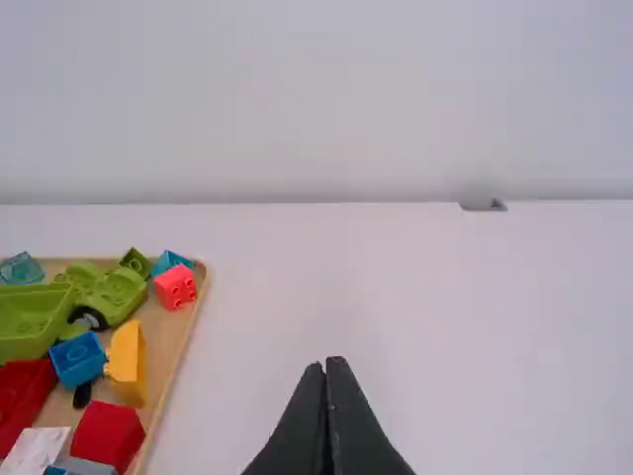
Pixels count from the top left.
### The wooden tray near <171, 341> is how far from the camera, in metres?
0.340 meters

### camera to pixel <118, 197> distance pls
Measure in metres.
0.583 meters

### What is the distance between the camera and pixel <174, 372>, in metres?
0.308 meters

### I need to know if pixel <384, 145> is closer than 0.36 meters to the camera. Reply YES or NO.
NO

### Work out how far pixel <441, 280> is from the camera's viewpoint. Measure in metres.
0.420 meters

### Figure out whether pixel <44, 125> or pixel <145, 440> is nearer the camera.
Pixel <145, 440>

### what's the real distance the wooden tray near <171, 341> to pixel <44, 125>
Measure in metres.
0.395 meters

